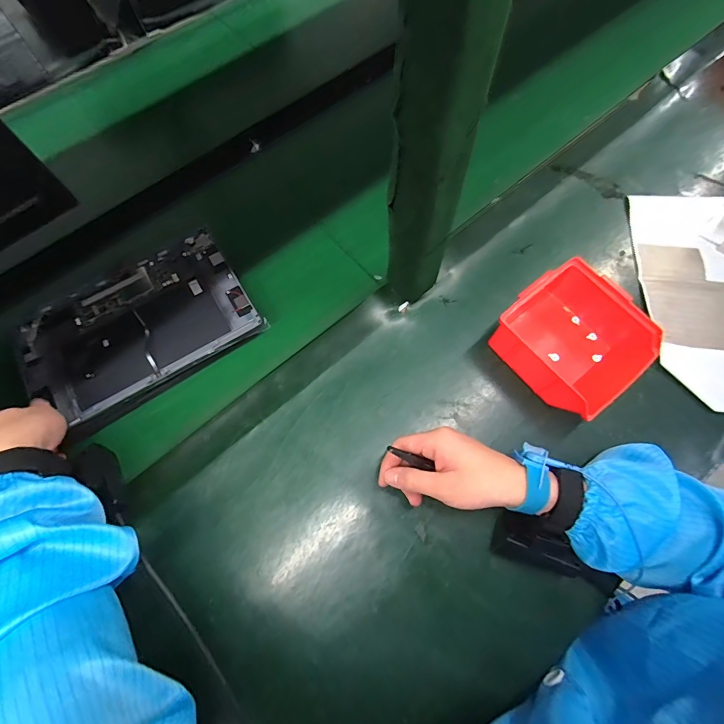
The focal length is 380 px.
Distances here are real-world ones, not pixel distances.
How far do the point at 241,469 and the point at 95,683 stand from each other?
206 millimetres

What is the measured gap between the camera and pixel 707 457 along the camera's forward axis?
423 millimetres

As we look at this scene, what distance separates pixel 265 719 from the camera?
0.337m

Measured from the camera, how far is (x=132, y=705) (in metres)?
0.226

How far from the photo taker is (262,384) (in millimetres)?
443

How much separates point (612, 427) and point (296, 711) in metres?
0.422

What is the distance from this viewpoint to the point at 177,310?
0.453 m

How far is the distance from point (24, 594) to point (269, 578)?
192 millimetres

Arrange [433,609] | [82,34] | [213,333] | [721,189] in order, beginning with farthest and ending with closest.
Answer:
[82,34]
[721,189]
[213,333]
[433,609]

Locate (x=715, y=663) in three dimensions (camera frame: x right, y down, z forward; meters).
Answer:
(0.246, 0.210, 0.267)

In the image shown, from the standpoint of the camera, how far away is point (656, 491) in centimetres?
33.3

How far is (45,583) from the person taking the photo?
24.9 centimetres

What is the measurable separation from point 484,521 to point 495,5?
398mm

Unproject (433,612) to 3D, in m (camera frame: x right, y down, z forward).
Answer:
(0.069, 0.239, 0.367)

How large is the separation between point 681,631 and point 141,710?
0.384 metres

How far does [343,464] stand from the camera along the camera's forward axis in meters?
0.405

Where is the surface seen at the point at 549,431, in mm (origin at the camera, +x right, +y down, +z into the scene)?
(208, 78, 427)

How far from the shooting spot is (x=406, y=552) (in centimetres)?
38.2

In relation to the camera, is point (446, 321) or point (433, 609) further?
point (446, 321)

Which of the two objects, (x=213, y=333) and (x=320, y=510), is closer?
(x=320, y=510)

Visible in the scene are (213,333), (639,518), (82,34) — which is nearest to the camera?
(639,518)

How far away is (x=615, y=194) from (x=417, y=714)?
0.654 meters

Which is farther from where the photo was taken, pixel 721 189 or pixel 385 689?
pixel 721 189
